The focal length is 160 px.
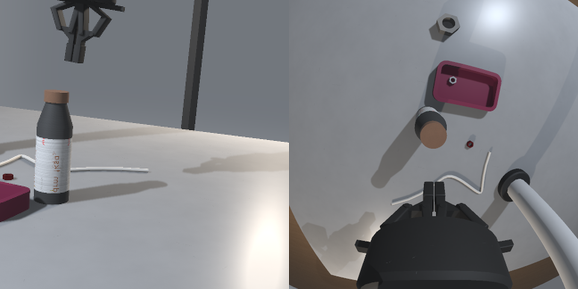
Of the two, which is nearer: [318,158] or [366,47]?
[366,47]

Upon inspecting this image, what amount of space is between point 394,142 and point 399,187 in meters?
0.106

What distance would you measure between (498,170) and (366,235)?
40.1 cm

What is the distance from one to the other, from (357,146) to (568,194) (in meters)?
0.683

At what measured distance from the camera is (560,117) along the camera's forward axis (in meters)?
0.339

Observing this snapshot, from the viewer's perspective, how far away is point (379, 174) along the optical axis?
34.2cm

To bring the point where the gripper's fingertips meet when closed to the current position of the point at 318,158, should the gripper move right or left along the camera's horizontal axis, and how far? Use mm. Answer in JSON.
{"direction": "left", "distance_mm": 269}

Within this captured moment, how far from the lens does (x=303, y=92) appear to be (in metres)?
0.268

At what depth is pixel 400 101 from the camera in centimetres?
29.9

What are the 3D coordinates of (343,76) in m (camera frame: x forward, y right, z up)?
(0.271, -0.177, 0.134)

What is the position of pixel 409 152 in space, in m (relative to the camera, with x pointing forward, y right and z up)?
(0.332, -0.050, -0.017)

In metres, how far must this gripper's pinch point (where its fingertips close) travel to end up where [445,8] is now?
0.326

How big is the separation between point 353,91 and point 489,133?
0.959 ft

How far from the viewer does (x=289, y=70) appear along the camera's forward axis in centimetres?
24.5

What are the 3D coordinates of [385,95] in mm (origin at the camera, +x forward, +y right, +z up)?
(292, -92, 93)

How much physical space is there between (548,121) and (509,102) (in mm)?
132

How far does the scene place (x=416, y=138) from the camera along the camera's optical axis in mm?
324

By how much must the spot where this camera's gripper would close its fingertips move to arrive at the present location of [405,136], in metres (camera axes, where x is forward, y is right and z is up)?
(0.157, -0.057, 0.063)

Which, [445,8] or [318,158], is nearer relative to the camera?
[445,8]

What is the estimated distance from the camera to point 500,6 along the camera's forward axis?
0.810 feet

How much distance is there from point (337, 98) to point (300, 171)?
0.733ft

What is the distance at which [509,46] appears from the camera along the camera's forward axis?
27.9 centimetres

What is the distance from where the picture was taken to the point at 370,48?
261 mm
